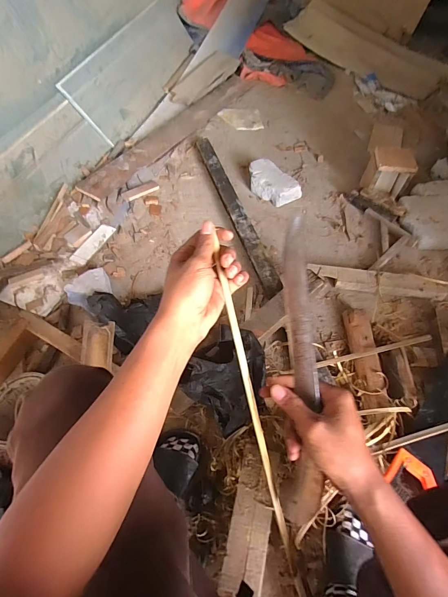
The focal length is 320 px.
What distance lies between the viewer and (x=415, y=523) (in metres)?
0.296

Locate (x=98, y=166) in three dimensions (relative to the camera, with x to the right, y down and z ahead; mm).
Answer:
(-496, -522, 1265)

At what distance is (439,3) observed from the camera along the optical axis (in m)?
1.612

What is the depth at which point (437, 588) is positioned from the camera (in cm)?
27.2

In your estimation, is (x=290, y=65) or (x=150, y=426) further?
(x=290, y=65)

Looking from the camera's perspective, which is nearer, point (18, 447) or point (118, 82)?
point (18, 447)

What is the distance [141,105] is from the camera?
146.2cm

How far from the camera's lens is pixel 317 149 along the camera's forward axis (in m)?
1.341

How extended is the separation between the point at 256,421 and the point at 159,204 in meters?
0.980

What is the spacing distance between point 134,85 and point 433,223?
136.1cm

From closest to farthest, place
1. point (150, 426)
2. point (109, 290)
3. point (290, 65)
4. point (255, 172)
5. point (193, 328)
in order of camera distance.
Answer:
point (150, 426), point (193, 328), point (109, 290), point (255, 172), point (290, 65)

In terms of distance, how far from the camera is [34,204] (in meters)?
1.116

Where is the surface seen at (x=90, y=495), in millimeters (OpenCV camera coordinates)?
(-109, 161, 260)

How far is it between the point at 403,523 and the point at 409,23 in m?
2.405

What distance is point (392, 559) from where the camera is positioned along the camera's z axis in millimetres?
292

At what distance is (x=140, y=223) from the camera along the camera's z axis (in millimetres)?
1143

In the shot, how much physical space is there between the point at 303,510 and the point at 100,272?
812mm

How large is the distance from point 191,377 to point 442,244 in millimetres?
910

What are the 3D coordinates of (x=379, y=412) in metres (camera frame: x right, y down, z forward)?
(0.347, 0.254, 0.713)

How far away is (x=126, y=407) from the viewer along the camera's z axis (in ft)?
0.957

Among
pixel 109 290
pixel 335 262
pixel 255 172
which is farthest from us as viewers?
pixel 255 172

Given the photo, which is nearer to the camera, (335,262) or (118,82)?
(335,262)

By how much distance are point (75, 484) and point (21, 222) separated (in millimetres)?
1067
